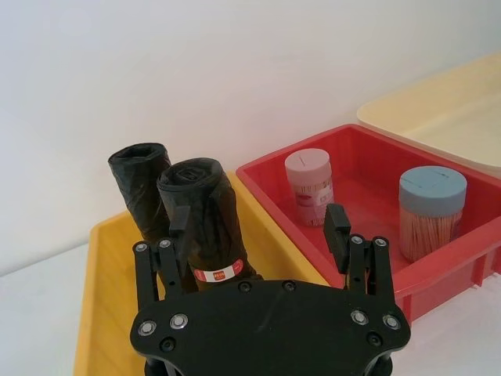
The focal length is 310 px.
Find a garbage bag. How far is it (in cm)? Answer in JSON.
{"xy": [197, 183], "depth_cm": 18.4}
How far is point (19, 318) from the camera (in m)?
0.350
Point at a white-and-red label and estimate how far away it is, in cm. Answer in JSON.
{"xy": [216, 276], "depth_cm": 21.8}
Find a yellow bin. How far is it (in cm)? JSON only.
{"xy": [105, 352], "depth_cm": 22.4}
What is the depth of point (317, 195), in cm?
35.3
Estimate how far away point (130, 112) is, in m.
0.390
